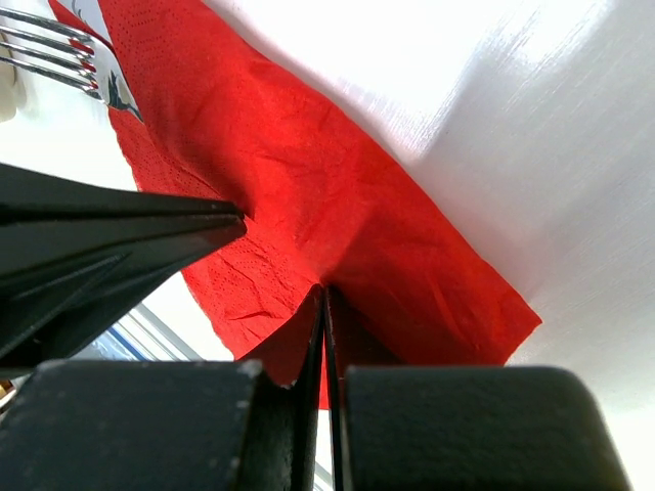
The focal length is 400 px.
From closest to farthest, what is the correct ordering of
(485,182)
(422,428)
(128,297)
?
(422,428) < (485,182) < (128,297)

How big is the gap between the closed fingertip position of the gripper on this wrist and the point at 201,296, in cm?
6.4

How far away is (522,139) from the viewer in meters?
0.09

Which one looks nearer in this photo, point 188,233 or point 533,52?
point 533,52

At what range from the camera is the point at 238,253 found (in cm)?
15.1

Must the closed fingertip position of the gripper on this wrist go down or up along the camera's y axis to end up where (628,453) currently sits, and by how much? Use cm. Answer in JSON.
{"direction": "down", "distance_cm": 4.4}

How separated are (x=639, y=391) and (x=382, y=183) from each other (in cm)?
8.7

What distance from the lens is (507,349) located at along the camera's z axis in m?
0.10

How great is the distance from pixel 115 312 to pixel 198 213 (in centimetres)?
4.5

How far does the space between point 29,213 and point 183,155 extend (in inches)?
2.10

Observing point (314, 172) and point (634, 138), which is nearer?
point (634, 138)

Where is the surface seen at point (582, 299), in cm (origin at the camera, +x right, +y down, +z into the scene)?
(6.4, 1.4, 10.1)

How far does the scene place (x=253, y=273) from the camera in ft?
0.50

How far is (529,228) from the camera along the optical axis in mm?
99

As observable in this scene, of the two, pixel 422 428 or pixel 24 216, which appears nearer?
pixel 422 428

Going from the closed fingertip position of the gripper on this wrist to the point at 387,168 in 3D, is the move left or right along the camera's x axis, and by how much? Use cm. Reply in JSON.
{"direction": "right", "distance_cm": 1.8}

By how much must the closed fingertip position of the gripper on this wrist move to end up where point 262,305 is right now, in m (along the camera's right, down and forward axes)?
(-0.024, 0.006, 0.011)

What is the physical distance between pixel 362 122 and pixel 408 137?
1.4 cm

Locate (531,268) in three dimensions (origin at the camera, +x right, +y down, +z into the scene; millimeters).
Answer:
(53, 6, 104)

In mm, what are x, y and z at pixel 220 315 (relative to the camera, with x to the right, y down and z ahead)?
(-48, 31, 178)

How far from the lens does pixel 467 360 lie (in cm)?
10.9

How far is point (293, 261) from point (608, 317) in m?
0.09

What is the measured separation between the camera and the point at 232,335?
0.602ft

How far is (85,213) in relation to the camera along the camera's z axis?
0.335 feet

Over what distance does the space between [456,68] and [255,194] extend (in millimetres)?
69

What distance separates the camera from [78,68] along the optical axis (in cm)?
16.2

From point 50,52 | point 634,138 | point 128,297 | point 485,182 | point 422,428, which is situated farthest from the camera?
point 50,52
